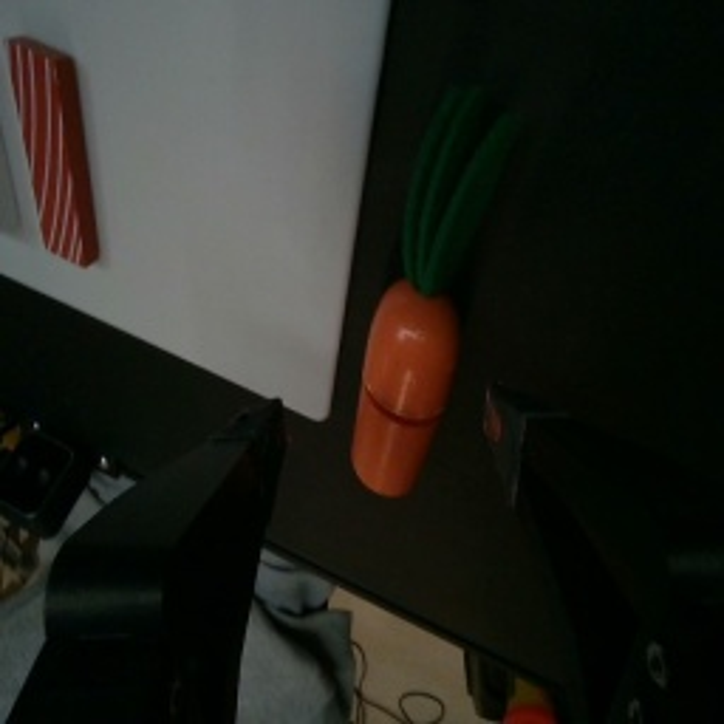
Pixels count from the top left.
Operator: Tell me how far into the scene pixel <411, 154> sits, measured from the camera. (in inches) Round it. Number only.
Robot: 5
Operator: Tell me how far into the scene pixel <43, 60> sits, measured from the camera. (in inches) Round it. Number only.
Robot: 6
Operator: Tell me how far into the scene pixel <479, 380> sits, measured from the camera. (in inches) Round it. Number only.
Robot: 7
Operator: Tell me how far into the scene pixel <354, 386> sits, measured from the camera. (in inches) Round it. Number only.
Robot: 7
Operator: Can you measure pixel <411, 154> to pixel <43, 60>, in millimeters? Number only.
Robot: 127
